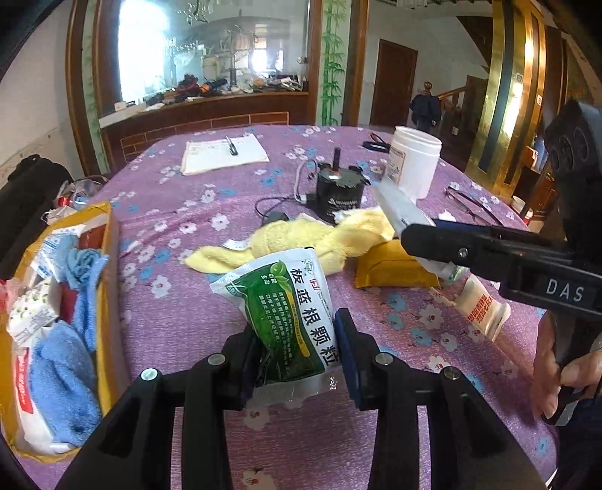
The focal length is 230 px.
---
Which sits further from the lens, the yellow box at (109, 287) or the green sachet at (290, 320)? the yellow box
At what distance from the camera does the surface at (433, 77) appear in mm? 3025 mm
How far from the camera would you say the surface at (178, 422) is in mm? 112 mm
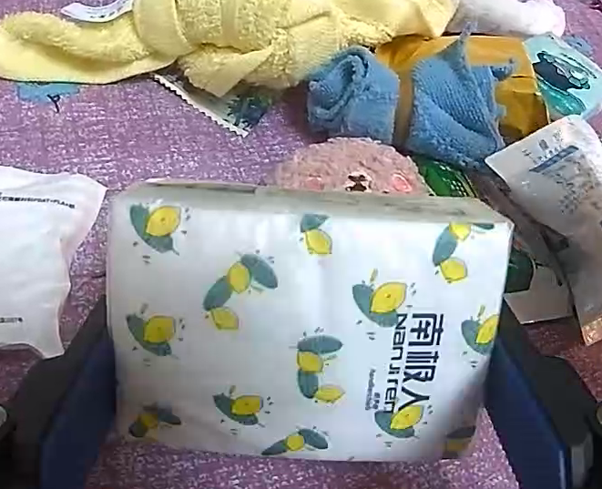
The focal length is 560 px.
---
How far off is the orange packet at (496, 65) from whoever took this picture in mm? 206 mm
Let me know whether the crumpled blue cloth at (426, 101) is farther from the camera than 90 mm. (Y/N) Y
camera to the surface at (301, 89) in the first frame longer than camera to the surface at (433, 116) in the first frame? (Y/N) N
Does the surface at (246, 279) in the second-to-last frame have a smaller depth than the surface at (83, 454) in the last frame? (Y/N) N
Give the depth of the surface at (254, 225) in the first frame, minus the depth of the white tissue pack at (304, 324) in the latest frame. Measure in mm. 174 mm
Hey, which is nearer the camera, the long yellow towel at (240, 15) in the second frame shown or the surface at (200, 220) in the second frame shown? the surface at (200, 220) in the second frame shown
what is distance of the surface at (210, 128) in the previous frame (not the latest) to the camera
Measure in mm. 1005 mm
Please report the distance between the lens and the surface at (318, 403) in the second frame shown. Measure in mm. 104 mm
